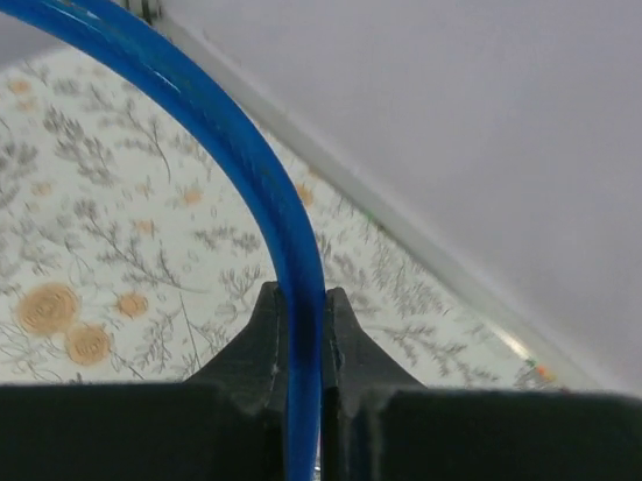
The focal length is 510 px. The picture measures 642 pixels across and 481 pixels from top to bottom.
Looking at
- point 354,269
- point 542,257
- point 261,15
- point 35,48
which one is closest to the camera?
point 542,257

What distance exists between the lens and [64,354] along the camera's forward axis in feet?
1.071

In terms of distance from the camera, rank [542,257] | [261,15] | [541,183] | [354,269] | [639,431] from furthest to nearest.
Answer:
[261,15] → [354,269] → [542,257] → [541,183] → [639,431]

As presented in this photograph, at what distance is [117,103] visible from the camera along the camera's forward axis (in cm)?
46.2

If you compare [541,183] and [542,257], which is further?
[542,257]

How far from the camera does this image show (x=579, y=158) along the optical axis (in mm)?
315

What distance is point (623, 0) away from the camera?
256 mm

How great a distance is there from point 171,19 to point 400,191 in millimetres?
327

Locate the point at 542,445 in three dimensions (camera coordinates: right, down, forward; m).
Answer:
(0.014, 0.013, 0.033)

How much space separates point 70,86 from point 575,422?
52.0 cm

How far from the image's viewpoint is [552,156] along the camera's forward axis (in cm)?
32.6

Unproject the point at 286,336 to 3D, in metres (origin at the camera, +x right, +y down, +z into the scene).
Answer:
(-0.007, 0.020, 0.104)

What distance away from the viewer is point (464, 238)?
418mm

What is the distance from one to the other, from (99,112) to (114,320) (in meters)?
0.210

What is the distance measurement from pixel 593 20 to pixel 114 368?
1.155 ft

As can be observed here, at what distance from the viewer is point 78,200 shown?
39.4 cm

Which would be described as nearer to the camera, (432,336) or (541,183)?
(541,183)

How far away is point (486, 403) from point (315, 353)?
6.1 cm

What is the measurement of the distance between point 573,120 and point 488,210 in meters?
0.098

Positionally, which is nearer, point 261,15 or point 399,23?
point 399,23

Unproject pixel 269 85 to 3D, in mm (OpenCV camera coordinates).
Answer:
(-50, -152, 492)

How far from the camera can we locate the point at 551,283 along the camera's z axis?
0.380 m

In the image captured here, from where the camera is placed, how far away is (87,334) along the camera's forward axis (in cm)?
33.7
